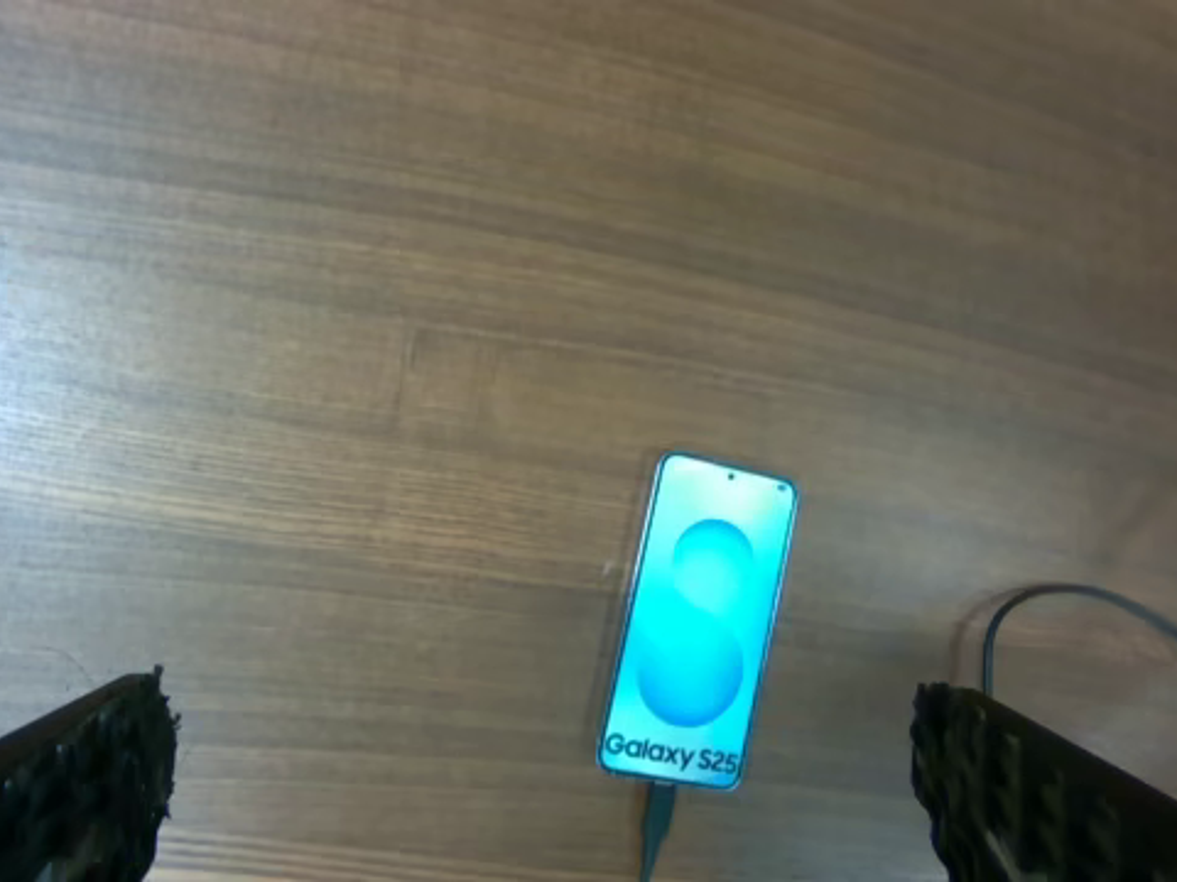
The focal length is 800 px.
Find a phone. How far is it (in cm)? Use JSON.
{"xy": [722, 505], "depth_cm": 36.9}
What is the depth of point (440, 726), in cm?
34.4
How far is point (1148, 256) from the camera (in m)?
0.44
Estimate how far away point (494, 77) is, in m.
0.36
